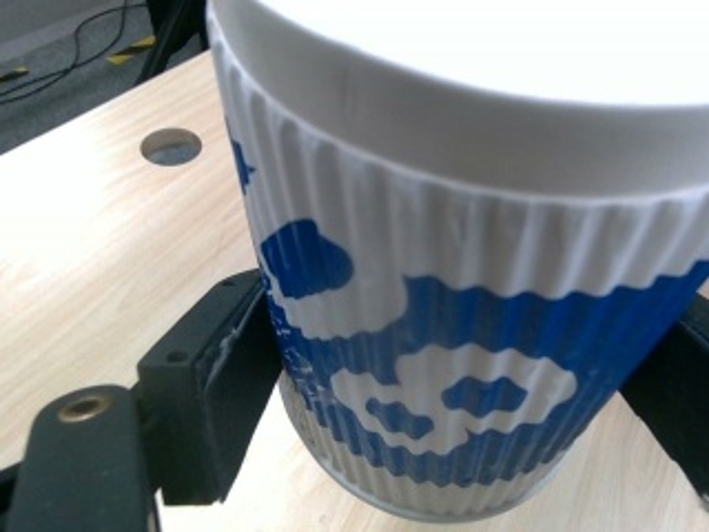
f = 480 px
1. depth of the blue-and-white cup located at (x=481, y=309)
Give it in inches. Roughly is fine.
2 in
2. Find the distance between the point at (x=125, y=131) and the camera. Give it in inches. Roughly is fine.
17 in
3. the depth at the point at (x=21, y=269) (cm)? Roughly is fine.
35 cm
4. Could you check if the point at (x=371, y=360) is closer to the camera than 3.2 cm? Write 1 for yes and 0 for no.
0
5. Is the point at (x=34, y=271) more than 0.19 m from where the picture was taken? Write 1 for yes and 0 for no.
1
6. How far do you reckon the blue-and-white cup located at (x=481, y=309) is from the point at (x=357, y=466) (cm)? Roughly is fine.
5 cm
